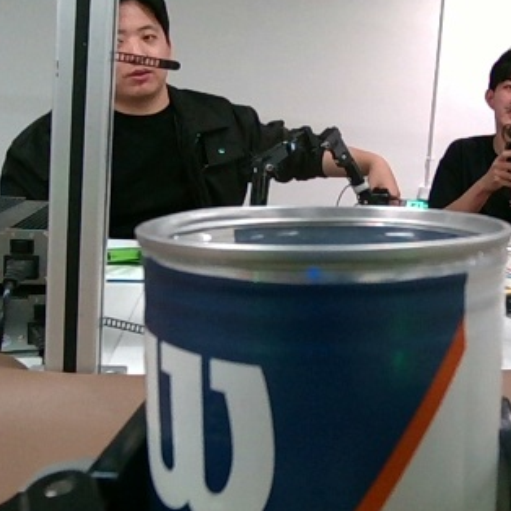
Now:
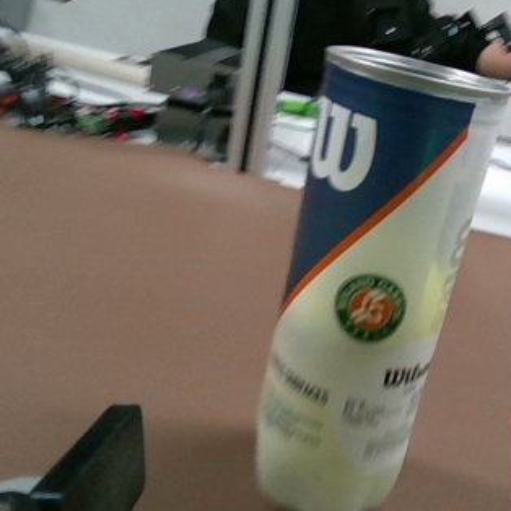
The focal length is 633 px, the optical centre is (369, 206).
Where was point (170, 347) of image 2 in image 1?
out of view
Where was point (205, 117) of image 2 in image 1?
[6, 301]
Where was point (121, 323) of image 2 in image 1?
out of view
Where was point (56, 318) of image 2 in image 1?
out of view
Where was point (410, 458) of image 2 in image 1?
out of view
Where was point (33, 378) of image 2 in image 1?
out of view
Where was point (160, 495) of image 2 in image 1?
out of view
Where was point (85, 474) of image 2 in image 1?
on the gripper
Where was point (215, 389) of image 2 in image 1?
out of view
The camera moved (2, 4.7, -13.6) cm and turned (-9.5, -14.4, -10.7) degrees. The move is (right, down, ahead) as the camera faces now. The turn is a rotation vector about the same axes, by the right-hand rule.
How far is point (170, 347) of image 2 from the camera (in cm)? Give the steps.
Match in image 1: out of view, so can't triangulate
Depth ≈ 39.1 cm
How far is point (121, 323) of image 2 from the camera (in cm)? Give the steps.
Match in image 1: out of view, so can't triangulate
Depth ≈ 40.5 cm
